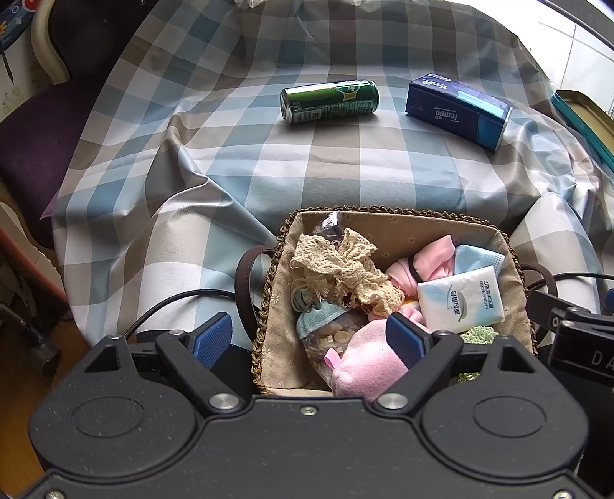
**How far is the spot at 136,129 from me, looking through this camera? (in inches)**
17.5

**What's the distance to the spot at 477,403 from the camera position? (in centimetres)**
4.9

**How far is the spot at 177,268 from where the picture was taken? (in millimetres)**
222

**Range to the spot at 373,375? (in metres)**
0.177

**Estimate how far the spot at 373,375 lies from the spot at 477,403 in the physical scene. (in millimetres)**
137

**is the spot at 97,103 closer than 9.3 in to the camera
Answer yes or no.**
No.

